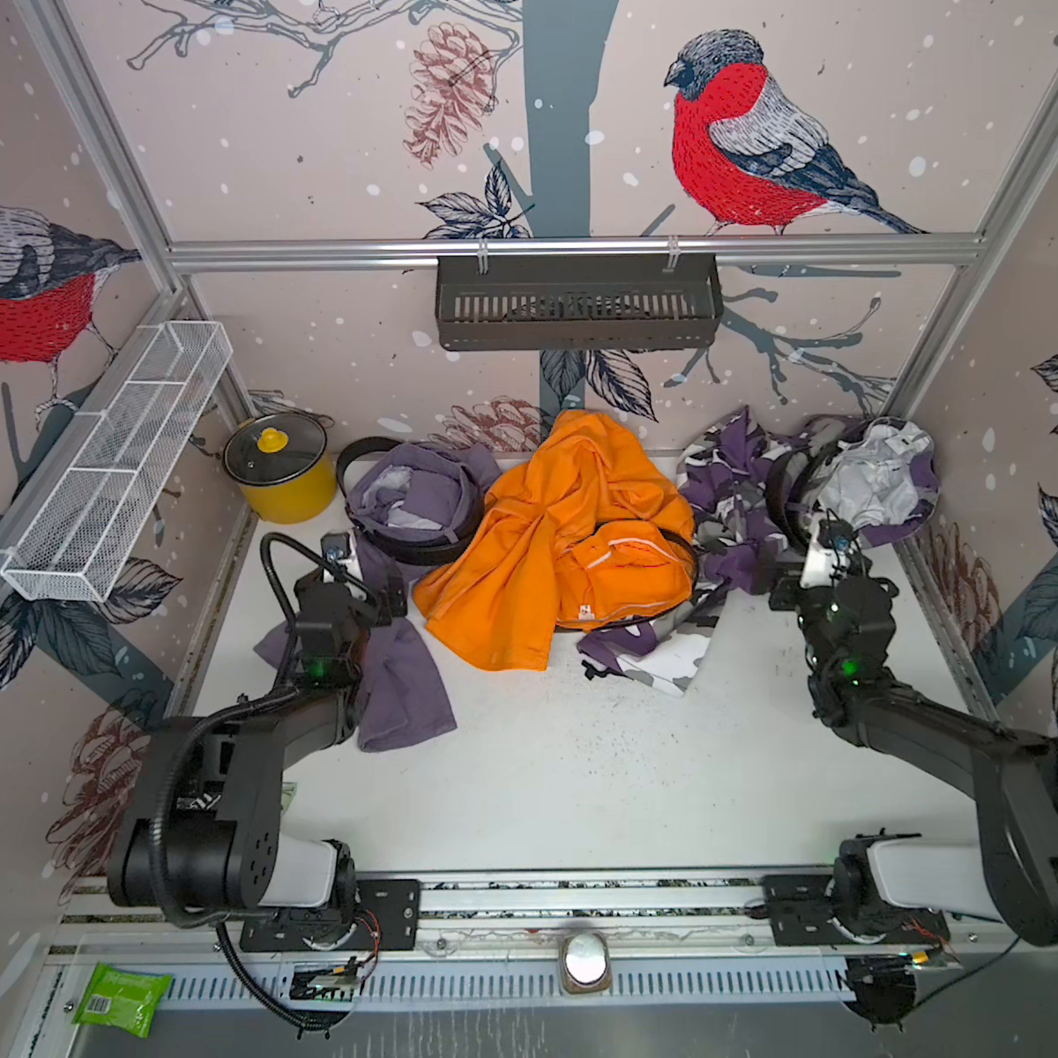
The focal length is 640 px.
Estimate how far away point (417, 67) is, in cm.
79.8
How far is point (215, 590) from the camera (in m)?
1.101
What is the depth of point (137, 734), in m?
0.902
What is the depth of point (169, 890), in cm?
42.8
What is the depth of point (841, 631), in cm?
68.7
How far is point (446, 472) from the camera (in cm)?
110.3
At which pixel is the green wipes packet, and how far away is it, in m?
(115, 998), 0.686 m
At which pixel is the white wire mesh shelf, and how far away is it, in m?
(110, 466), 0.791 m
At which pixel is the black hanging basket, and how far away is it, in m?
(508, 303), 1.082 m
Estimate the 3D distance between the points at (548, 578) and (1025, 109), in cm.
88.1
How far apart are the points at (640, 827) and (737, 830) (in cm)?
12.2
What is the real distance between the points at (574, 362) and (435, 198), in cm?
35.3
